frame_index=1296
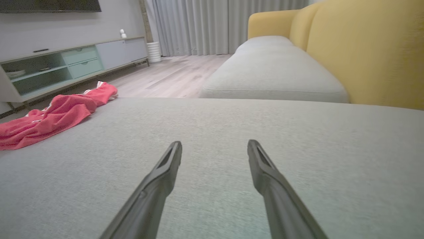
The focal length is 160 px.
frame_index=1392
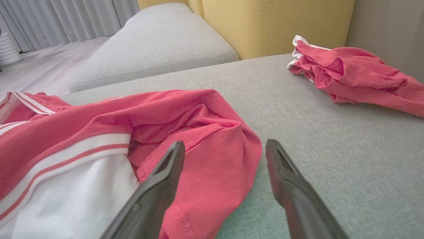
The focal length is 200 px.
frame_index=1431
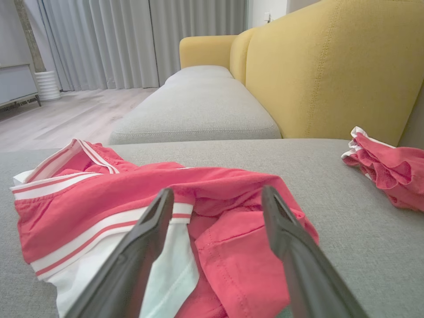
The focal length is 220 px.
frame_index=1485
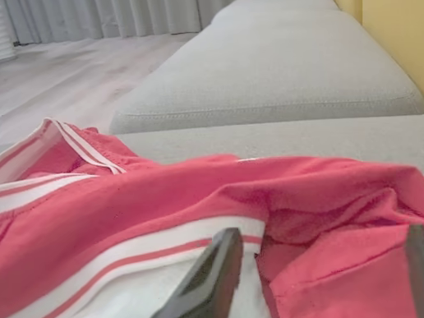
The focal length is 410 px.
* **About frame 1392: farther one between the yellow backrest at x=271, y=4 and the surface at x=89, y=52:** the surface at x=89, y=52
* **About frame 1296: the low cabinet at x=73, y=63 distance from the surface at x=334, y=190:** 2511mm
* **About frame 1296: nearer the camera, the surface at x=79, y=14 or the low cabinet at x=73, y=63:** the low cabinet at x=73, y=63
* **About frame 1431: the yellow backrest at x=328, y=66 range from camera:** 543mm
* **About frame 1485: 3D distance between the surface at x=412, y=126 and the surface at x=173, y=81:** 488mm
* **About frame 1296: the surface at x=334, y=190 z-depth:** 178mm
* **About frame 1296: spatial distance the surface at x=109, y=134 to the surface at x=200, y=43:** 3879mm
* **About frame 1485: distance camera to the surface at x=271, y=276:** 207mm
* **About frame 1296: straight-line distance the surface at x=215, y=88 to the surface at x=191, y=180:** 509mm
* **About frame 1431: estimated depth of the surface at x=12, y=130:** 1923mm
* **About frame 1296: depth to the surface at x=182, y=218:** 171mm
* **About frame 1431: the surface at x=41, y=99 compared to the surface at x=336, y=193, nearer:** the surface at x=336, y=193
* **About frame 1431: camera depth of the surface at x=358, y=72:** 535mm
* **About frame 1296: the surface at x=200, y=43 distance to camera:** 3635mm
